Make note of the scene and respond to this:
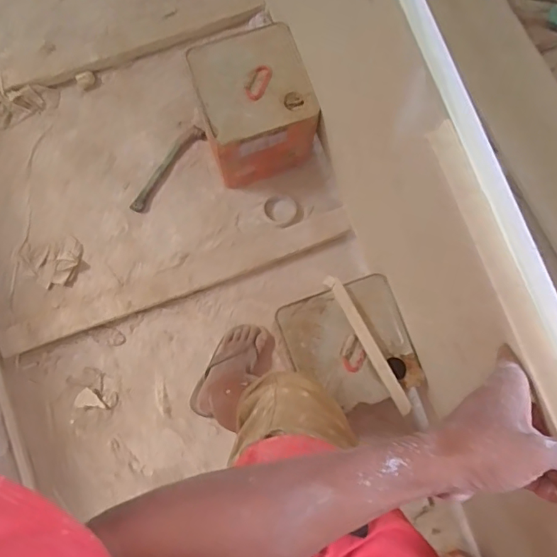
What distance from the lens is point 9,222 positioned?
47.58 inches

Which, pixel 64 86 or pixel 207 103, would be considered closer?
pixel 207 103

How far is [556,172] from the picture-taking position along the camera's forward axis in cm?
120.4

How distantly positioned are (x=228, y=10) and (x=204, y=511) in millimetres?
1377

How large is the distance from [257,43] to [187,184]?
38.2 centimetres

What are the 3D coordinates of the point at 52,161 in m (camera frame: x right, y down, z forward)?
(-0.573, -0.297, 1.250)

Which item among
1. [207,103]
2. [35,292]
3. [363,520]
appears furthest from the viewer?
[35,292]

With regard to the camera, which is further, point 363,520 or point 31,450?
point 31,450

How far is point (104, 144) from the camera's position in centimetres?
126.6

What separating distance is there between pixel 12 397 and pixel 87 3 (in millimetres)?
1058

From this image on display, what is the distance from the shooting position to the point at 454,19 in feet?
4.110

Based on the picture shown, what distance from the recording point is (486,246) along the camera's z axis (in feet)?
1.221

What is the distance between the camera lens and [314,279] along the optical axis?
1.209m

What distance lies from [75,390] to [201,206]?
1.749 ft

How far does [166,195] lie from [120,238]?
6.18 inches

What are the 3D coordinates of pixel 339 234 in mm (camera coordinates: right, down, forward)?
(149, -107, 1212)

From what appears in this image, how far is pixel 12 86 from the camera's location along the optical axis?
4.024ft

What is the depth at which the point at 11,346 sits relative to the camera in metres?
1.127

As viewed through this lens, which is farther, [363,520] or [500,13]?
[500,13]

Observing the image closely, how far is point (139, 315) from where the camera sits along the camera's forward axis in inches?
46.23

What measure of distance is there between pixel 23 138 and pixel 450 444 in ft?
4.196

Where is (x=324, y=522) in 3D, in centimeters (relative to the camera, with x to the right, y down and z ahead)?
(2.8, 15.2, 30.7)

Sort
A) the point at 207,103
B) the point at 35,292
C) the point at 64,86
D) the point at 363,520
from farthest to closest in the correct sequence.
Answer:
the point at 64,86 > the point at 35,292 > the point at 207,103 > the point at 363,520
